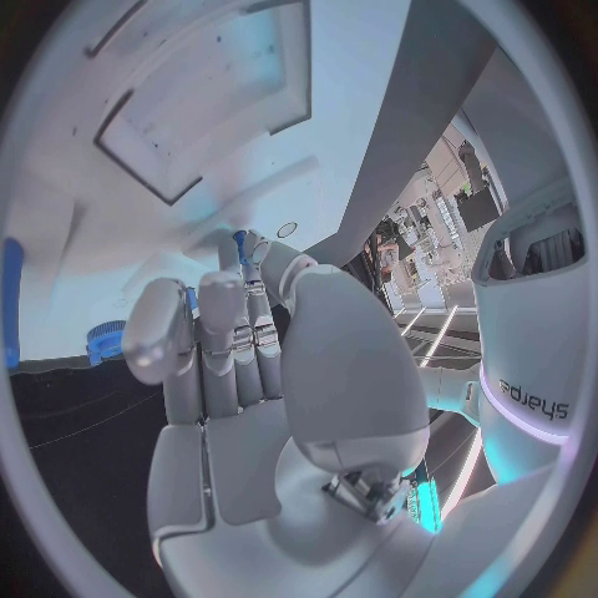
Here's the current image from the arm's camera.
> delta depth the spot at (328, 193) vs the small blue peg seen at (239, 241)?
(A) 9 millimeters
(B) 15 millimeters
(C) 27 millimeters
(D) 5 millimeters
C
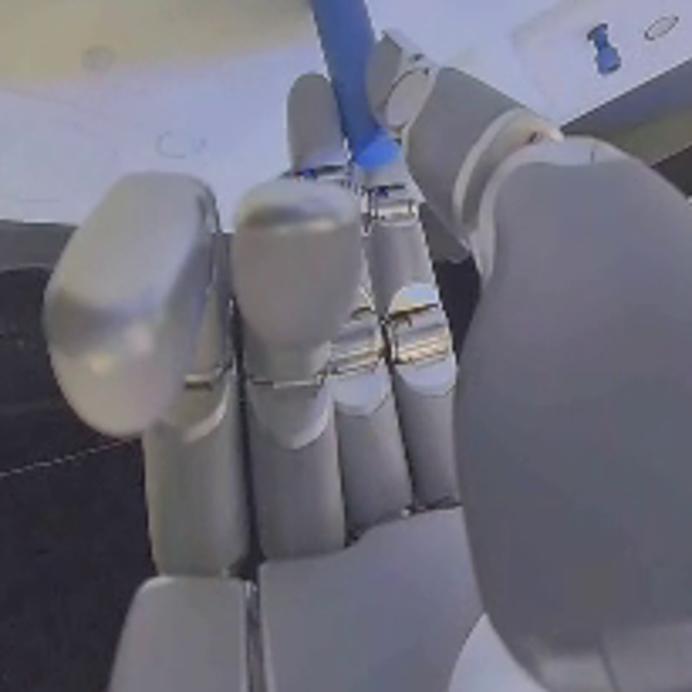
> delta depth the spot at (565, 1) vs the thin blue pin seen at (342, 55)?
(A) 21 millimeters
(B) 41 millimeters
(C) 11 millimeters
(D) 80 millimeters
B
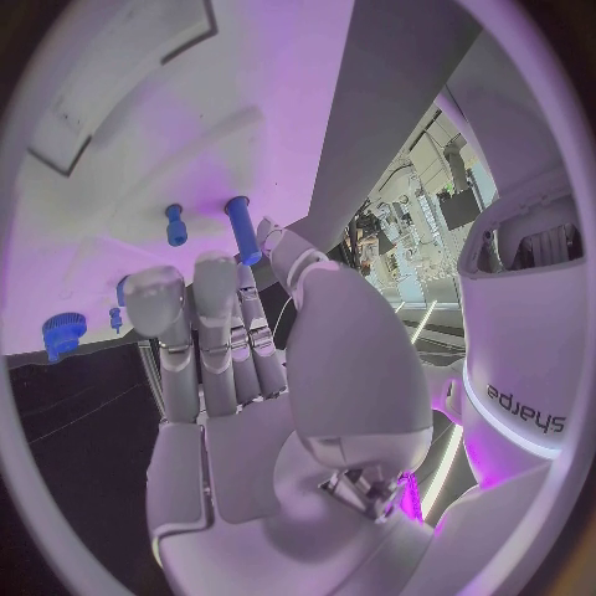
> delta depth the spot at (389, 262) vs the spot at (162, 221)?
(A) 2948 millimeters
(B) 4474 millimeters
A
